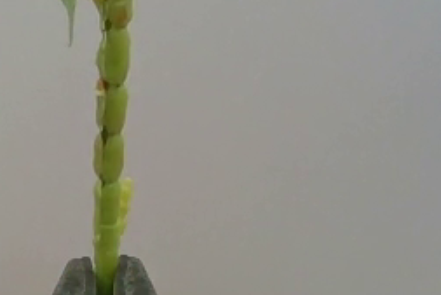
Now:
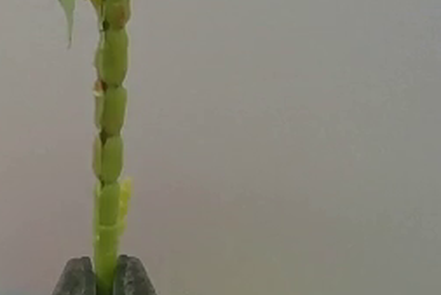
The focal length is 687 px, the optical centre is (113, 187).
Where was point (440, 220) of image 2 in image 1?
out of view
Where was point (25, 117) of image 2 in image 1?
out of view
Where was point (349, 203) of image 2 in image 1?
out of view
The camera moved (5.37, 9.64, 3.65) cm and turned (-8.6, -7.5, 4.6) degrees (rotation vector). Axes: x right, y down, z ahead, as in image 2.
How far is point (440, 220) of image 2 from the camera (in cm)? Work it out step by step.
Match in image 1: out of view, so can't triangulate
Depth by eye ≈ 47.0 cm
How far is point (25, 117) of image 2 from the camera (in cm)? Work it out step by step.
Match in image 1: out of view, so can't triangulate
Depth by eye ≈ 55.6 cm
